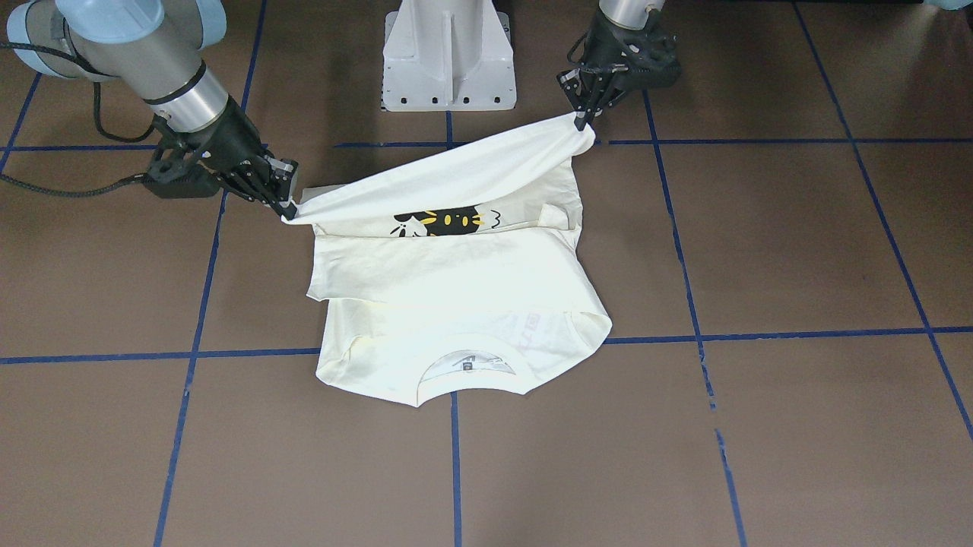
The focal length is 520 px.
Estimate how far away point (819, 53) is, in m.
1.145
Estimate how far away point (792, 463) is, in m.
0.780
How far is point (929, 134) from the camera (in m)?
1.065
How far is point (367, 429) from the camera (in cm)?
77.6
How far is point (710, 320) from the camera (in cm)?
87.5
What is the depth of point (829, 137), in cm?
105.5
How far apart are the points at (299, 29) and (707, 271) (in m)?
0.953
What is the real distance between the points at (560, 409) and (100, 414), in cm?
68.0
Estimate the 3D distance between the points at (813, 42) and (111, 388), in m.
1.506
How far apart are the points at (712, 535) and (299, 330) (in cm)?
67.9
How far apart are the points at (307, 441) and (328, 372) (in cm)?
10.2
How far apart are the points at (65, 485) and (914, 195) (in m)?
1.497
